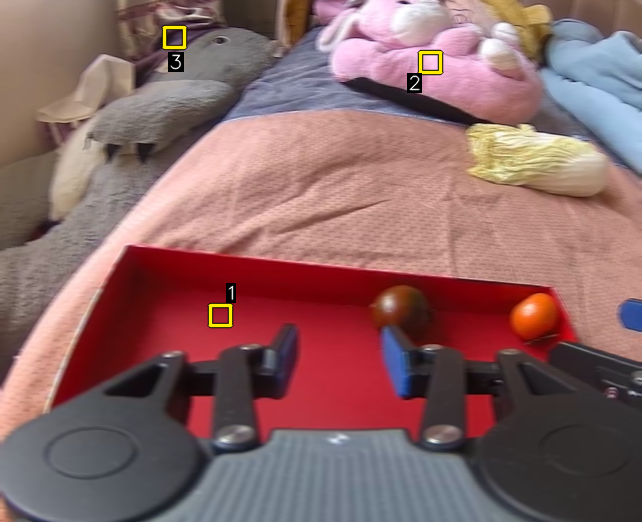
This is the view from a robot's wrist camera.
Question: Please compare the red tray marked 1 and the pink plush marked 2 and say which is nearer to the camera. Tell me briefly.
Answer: Looks like the red tray.

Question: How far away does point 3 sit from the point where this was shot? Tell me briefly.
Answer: Roughly 97.1 cm from the viewpoint.

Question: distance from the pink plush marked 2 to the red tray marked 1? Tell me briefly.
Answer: Best guess: 45.8 cm.

